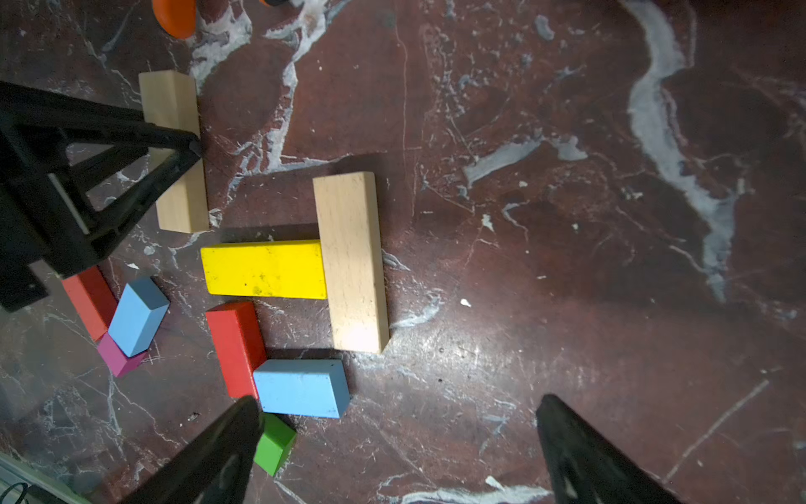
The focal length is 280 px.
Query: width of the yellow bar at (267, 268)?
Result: 1.2 inches.
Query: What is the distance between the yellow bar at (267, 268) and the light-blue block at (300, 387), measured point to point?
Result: 2.8 inches.
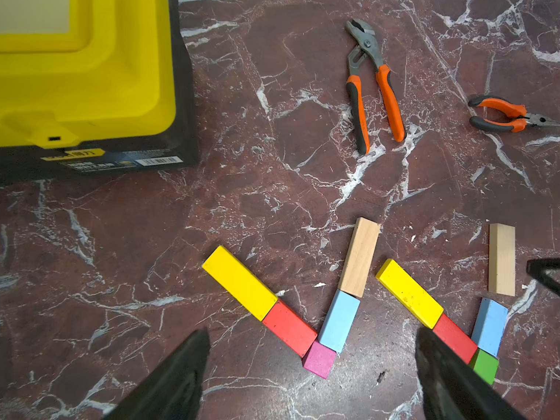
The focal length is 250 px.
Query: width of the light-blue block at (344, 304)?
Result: 1.2 inches.
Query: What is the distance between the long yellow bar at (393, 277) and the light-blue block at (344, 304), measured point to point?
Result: 2.8 inches.
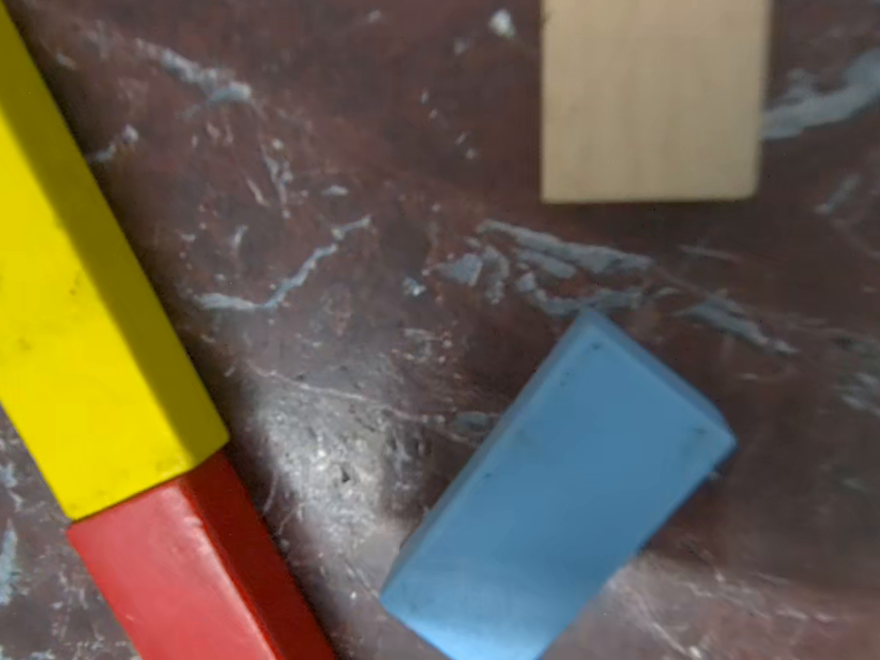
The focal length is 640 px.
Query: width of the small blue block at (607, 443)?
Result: 1.2 inches.
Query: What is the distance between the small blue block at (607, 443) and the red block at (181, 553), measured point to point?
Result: 3.2 inches.
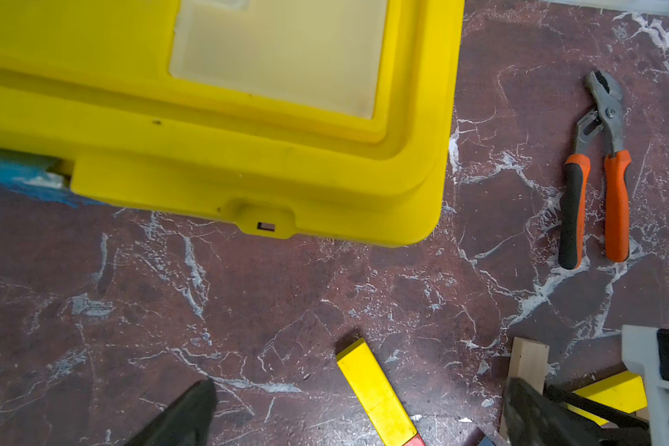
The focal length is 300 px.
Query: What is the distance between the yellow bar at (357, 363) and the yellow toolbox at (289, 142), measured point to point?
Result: 8.4 inches.
